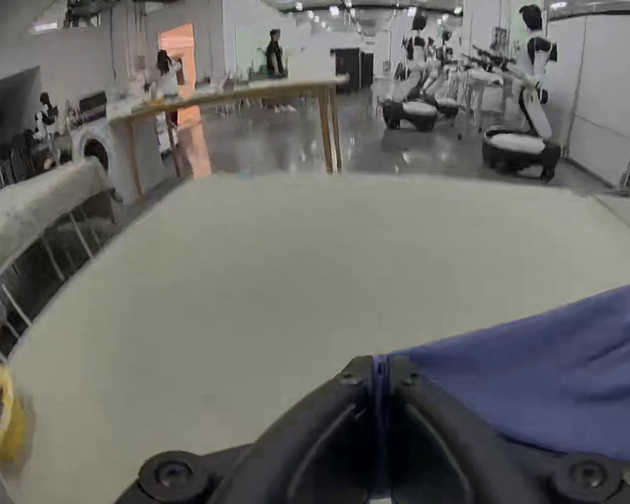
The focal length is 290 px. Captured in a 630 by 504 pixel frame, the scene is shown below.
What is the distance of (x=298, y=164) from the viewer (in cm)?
268.4

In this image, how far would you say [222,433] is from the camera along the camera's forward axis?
1.054ft

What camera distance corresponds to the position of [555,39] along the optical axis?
6.535 feet

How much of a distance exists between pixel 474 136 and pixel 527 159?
1.499 metres

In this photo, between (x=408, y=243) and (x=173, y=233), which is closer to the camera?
(x=408, y=243)

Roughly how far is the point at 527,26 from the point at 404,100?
191.3 centimetres

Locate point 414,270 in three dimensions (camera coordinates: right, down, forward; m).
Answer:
(0.192, 0.038, 0.532)

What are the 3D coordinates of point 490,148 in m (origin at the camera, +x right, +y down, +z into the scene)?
(1.504, -0.914, 2.054)

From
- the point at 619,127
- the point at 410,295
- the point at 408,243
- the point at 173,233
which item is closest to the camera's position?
the point at 410,295

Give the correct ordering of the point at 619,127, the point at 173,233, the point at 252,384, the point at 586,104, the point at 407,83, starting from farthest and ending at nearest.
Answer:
the point at 407,83 > the point at 586,104 > the point at 619,127 > the point at 173,233 > the point at 252,384

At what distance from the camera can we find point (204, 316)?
1.641 feet

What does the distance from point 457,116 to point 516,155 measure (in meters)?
2.643

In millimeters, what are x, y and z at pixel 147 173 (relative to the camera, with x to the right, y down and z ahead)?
(-1561, -663, 2312)

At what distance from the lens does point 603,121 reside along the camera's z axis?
1599mm

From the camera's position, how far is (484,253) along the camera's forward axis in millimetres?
548

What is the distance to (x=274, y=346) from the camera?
432 mm

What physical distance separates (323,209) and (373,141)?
2739 mm

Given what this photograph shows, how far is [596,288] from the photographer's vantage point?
38.9cm

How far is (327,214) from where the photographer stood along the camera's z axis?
0.754 m

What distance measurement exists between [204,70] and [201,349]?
287.45 inches

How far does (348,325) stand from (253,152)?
3120 millimetres

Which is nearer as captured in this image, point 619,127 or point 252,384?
point 252,384

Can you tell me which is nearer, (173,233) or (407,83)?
(173,233)
